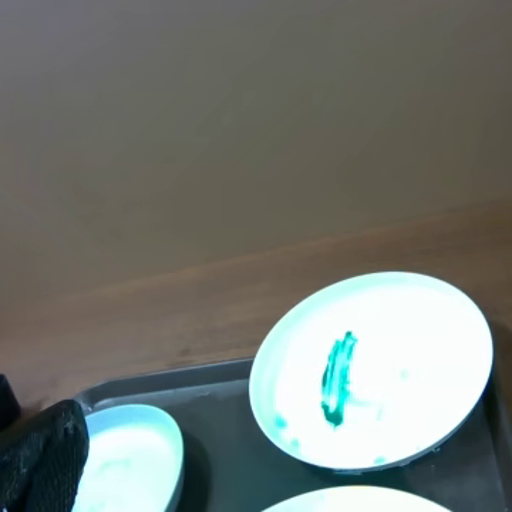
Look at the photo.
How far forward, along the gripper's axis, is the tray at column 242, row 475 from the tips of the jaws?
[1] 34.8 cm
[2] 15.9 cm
2

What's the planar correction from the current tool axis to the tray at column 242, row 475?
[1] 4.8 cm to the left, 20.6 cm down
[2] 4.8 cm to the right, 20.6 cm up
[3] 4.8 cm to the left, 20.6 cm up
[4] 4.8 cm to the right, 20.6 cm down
1

